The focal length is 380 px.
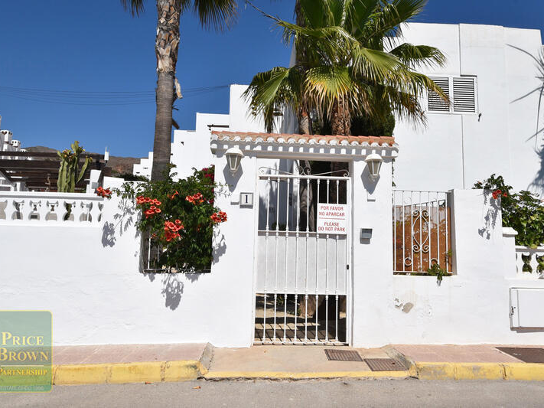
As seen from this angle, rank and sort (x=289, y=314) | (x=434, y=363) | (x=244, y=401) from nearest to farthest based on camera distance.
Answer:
(x=244, y=401) → (x=434, y=363) → (x=289, y=314)

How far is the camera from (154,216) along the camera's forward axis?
554 centimetres

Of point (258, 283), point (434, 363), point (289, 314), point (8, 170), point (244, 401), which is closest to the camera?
point (244, 401)

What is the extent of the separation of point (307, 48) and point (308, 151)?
8.07 ft

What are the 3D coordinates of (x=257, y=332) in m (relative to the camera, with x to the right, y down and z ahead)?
(-0.24, 2.14, 6.34)

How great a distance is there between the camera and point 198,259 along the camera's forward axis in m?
5.72

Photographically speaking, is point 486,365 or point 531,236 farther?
point 531,236

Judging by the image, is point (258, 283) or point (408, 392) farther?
point (258, 283)

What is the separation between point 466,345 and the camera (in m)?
5.74

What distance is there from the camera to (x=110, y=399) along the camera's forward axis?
407cm

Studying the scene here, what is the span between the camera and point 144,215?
220 inches

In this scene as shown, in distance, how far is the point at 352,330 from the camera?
18.6 feet

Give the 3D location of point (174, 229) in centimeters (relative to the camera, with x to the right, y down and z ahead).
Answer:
(-134, 35, 530)

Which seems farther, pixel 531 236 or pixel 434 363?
pixel 531 236

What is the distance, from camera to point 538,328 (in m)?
5.91

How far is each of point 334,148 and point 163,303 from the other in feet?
11.2

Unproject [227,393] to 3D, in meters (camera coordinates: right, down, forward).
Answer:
(-0.49, 2.10, 4.25)

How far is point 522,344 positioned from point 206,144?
47.6 ft

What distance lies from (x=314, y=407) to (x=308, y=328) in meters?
2.81

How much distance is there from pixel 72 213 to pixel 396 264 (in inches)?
201

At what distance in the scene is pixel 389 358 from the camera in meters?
5.26

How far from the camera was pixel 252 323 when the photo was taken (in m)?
5.65

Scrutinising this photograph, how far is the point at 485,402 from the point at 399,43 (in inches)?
382
